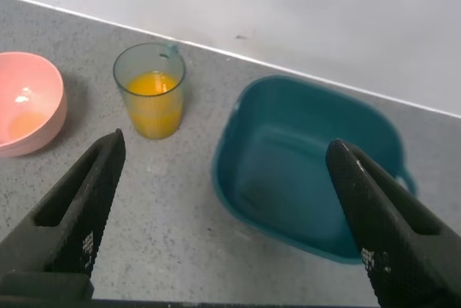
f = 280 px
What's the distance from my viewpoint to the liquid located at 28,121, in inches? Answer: 16
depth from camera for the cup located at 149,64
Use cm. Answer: 36
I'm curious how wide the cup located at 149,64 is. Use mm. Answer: 78
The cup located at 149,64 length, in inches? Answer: 5
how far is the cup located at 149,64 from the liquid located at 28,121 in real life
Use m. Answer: 0.20
